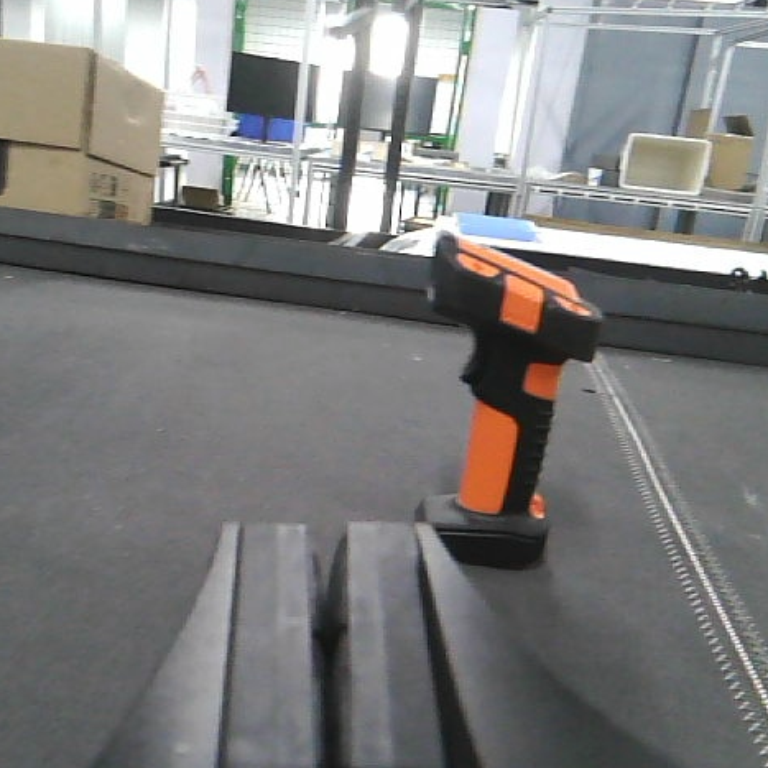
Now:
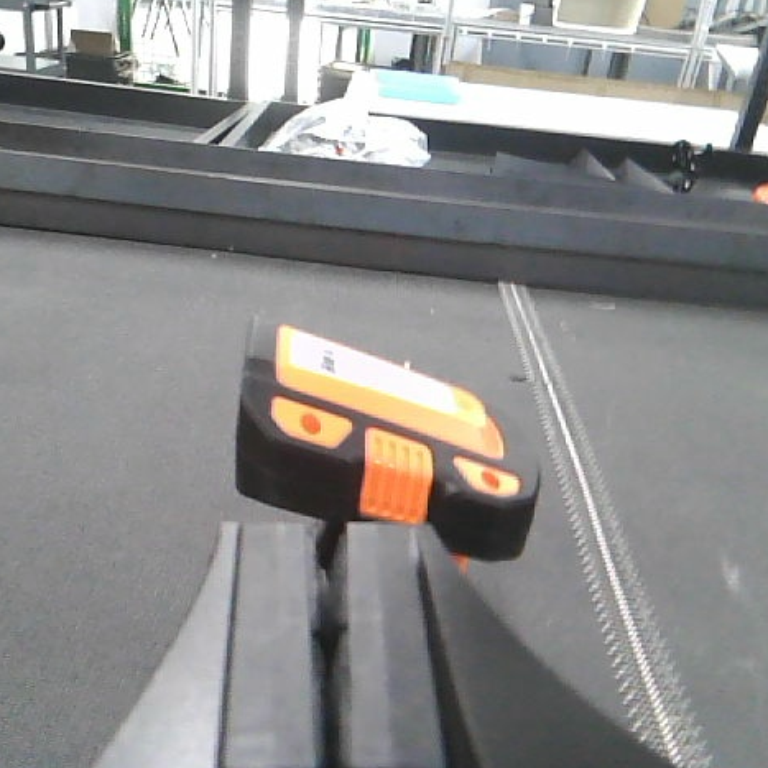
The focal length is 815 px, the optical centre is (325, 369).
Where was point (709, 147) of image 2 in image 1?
[764, 275]
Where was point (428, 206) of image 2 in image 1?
hidden
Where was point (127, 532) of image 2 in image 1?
[303, 447]
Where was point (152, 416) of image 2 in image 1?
[308, 394]
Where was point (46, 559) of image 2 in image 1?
[250, 454]
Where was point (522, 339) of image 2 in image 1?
[598, 375]
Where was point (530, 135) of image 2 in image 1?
[601, 265]
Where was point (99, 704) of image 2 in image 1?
[302, 519]
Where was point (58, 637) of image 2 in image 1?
[267, 488]
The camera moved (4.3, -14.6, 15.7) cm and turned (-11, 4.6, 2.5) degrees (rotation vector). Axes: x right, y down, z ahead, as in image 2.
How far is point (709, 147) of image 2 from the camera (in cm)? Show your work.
Same point in image 1: (764, 275)
Lens distortion: small
Without the rotation = (764, 275) rotated by (11, -4.6, -2.5) degrees = (692, 100)
Disparity in y = 100 - 147 = -47 px
Pixels from centre = 100 - 369 = -269 px
Depth = (focal length · move down - pixels from centre · move ahead) / disparity = (815 · (-14.6) - (-269) · 15.7) / (-47) = (-11899 - (-4223.3)) / (-47) = -7675.7 / (-47) = 163.3 cm
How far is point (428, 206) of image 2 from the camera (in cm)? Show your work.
Same point in image 1: hidden, so can't triangulate
Estimated depth ≈ 81.3 cm
